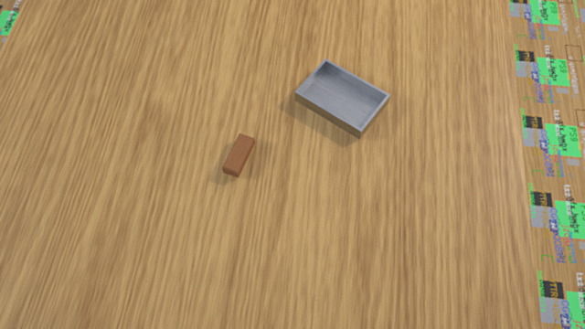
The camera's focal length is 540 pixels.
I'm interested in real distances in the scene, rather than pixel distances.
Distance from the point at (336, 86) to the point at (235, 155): 14.7cm
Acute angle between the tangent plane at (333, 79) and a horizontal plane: 1 degree
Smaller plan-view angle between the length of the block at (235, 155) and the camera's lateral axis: 69 degrees
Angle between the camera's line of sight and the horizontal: 61 degrees
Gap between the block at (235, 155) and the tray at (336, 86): 7.1cm
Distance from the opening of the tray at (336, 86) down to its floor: 1.3cm
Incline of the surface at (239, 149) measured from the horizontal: 0 degrees
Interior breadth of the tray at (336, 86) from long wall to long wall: 5.3cm
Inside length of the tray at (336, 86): 8.1cm
